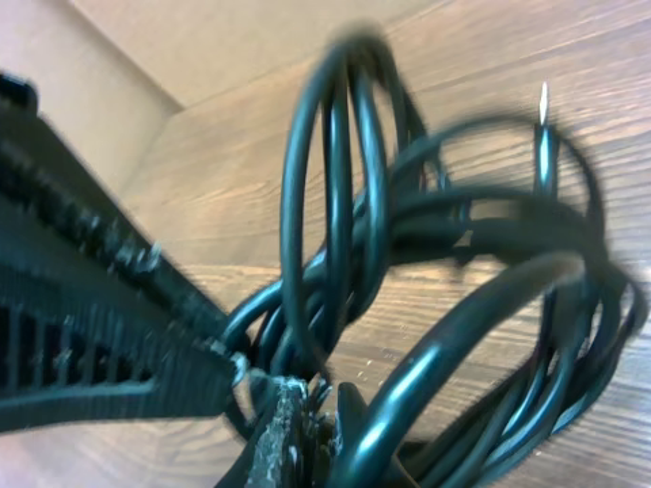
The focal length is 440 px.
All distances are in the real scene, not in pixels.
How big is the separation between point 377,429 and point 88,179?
0.084 meters

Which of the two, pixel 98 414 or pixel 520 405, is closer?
pixel 98 414

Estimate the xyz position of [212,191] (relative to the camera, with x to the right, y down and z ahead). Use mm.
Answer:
(-168, -77, 657)

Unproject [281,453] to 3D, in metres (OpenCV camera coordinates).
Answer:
(-0.006, 0.030, 0.063)

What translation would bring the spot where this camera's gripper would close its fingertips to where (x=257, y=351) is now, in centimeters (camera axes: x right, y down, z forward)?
(-1.7, -1.0, 0.6)

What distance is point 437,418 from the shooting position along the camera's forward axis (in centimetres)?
28.0

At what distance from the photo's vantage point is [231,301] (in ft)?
1.584

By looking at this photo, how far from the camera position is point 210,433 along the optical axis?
400 mm

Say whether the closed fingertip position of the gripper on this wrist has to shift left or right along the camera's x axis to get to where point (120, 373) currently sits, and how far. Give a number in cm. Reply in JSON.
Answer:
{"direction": "left", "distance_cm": 4.4}

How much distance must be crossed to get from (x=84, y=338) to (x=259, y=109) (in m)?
0.664

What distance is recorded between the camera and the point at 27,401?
0.090 metres

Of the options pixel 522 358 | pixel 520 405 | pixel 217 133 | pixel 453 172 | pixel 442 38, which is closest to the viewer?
pixel 520 405

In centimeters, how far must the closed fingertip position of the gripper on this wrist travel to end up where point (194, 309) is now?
3.6

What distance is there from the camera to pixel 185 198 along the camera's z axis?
70.6 cm

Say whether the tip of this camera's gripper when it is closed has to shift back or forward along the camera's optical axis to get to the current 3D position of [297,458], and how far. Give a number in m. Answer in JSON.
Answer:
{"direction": "back", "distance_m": 0.033}

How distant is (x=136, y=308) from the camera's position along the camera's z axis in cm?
8.6

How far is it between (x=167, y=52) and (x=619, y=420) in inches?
33.38

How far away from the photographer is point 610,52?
1.116 feet

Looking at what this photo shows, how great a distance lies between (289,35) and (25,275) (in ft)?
2.227

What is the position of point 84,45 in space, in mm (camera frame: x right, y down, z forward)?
(-479, -395, 874)

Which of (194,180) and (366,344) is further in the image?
(194,180)

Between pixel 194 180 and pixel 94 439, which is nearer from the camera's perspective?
pixel 94 439

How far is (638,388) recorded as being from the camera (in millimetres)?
224

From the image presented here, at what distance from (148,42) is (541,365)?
866mm

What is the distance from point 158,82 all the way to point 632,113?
853mm

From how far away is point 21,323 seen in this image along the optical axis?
86mm

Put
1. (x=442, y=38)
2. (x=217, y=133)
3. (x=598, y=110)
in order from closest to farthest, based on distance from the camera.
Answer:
(x=598, y=110)
(x=442, y=38)
(x=217, y=133)
